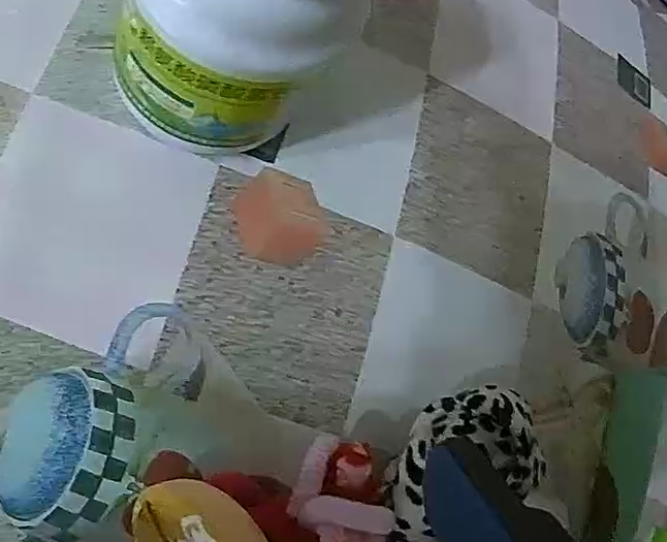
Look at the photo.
**Question:** Estimate how far from the lens the spot at pixel column 248, row 454 is. I need it in meters. Digits only.
**Answer:** 0.175

**Question:** distance camera the checkered tablecloth at pixel column 18, row 197
I need it in meters. Digits only. If something is missing from the image, reply 'None'.
**Answer:** 0.161

